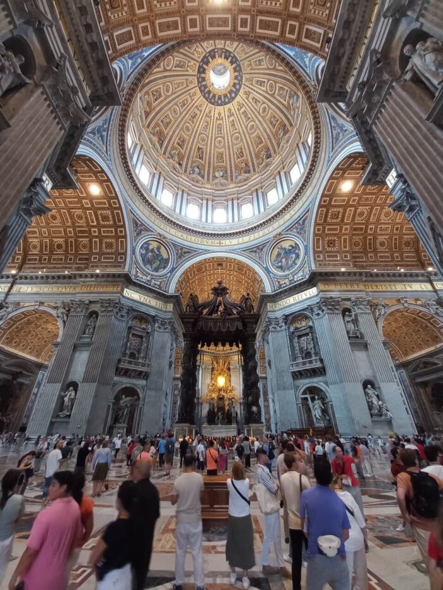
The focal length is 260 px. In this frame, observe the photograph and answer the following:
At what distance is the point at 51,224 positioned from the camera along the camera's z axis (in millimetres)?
20578

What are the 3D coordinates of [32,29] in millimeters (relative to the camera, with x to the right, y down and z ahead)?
(-4586, -6452, 6266)

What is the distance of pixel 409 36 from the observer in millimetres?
6297

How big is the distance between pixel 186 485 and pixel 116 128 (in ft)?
73.3

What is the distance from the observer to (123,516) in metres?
1.94

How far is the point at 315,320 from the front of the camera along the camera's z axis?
63.4 ft

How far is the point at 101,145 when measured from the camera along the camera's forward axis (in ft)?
58.7

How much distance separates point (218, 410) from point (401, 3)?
30.4 meters

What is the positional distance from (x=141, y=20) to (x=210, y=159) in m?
21.0

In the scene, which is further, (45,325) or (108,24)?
(45,325)

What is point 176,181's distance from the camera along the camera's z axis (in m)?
27.7

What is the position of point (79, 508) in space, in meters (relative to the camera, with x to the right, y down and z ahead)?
(-1.12, 1.68, 2.03)

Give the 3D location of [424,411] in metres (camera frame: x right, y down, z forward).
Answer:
(17.85, 10.27, 22.64)

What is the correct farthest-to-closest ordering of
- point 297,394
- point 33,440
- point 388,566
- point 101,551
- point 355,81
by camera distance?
point 297,394 > point 33,440 > point 355,81 > point 388,566 > point 101,551

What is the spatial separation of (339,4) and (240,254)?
18222mm

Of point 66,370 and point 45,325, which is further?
point 45,325

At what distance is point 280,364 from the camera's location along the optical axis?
65.8ft

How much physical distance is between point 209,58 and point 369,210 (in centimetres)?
2129

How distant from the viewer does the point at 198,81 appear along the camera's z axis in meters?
26.5

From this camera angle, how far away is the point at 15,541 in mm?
3820

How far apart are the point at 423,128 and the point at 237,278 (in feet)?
74.8

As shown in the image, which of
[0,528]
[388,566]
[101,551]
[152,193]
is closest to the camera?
[101,551]

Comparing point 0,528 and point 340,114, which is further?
point 340,114
